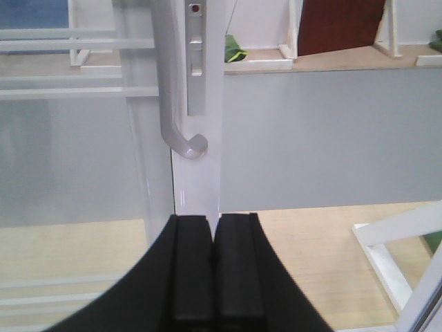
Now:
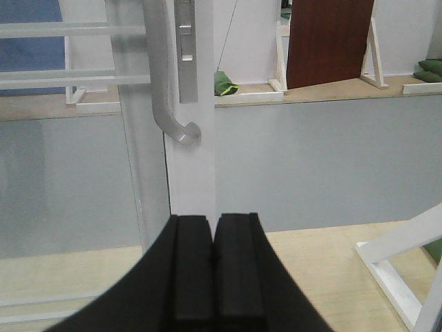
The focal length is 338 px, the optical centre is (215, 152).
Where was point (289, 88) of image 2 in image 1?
[299, 55]
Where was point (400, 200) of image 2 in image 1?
[402, 180]
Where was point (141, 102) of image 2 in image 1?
[148, 109]
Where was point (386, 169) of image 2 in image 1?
[391, 147]
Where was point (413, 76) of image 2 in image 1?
[429, 46]
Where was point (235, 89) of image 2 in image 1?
[244, 56]
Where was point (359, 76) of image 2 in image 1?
[373, 44]
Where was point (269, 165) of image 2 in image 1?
[274, 139]
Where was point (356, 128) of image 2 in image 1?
[365, 102]
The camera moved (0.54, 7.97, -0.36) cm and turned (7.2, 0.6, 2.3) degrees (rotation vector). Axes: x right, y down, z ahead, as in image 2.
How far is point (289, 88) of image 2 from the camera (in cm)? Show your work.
Match in image 1: (299, 55)
Lens distortion: small
With the camera's turn undone = (299, 55) rotated by (-7.2, -0.6, -2.3) degrees = (290, 97)
Shift in y = 97 - 88 = 9 px, too small to triangulate
Depth ≈ 310.9 cm
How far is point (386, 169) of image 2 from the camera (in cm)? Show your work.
Match in image 1: (391, 147)
Lens distortion: small
With the camera's turn undone = (391, 147) rotated by (-7.2, -0.6, -2.3) degrees = (388, 183)
Shift in y = 183 - 169 = 14 px
Pixels from centre = 183 - 152 = 31 px
Depth = (focal length · move down - pixels from centre · move ahead) / shift = (338 · 7.97 - 31 · (-0.36)) / 14 = (2693.86 - (-11.16)) / 14 = 2705.02 / 14 = 193.2 cm
